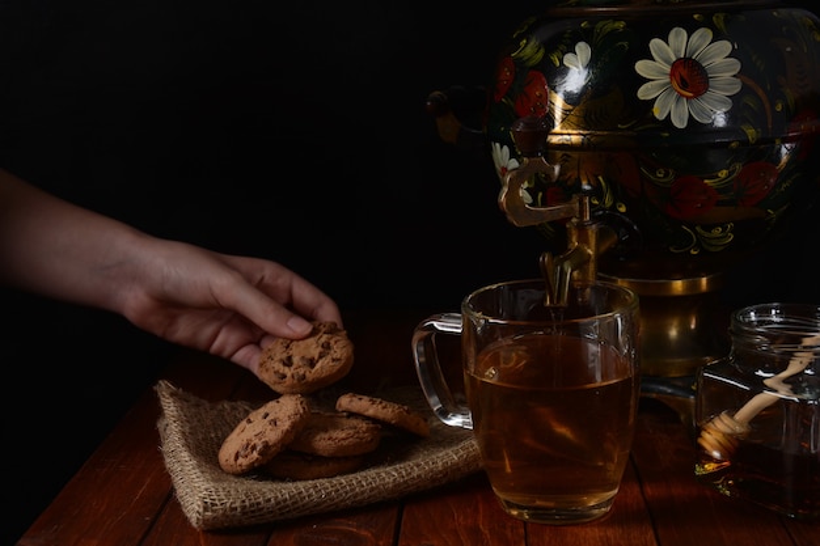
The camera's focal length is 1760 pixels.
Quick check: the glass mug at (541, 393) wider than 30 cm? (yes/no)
No.
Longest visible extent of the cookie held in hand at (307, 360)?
6.0 cm.
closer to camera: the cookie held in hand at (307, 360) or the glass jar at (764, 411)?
The glass jar.
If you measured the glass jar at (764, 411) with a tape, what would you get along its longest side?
10.5 cm.
